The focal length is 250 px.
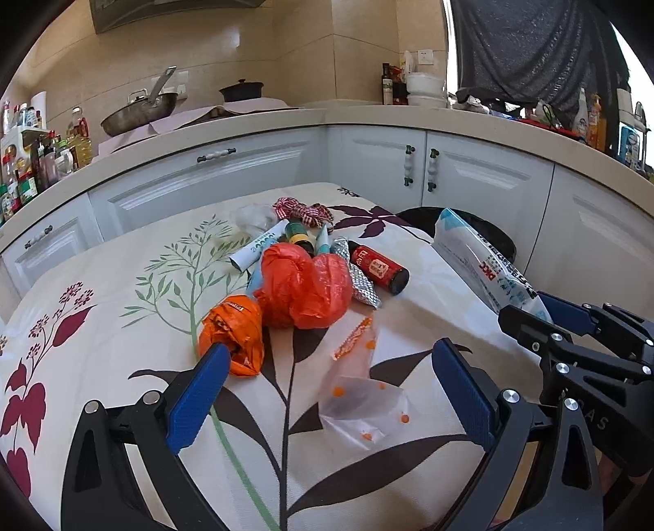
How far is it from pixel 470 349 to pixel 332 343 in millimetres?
97

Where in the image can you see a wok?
(138, 112)

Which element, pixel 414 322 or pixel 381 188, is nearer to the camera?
pixel 414 322

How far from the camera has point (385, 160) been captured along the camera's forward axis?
68.8cm

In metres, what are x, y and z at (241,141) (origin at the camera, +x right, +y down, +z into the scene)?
(-0.262, -0.392, 0.631)

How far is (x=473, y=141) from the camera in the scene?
0.457 metres

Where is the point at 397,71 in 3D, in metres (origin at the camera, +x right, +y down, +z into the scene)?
(0.295, -0.895, 0.809)

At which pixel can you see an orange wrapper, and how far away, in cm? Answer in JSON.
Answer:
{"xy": [234, 331], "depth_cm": 13.1}

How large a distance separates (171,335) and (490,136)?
634 mm

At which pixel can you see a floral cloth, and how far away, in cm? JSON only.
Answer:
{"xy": [122, 319], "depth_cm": 18.1}

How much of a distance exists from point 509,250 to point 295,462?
50.5 cm

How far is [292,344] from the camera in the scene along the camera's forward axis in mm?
165

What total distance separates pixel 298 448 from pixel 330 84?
1.108 meters

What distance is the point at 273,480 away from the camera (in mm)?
89

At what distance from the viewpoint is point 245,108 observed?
65.1 centimetres

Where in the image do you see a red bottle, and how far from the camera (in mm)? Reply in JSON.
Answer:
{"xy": [380, 265], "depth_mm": 201}

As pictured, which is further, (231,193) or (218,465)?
(231,193)

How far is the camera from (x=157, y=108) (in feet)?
1.764

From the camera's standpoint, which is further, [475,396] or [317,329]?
[317,329]

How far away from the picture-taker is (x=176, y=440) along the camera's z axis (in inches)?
2.16

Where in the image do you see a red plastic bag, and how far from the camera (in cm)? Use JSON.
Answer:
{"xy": [307, 282], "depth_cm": 15.2}

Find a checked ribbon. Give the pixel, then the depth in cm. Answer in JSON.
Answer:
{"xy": [304, 210], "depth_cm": 31.5}

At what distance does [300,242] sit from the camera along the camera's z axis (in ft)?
0.788
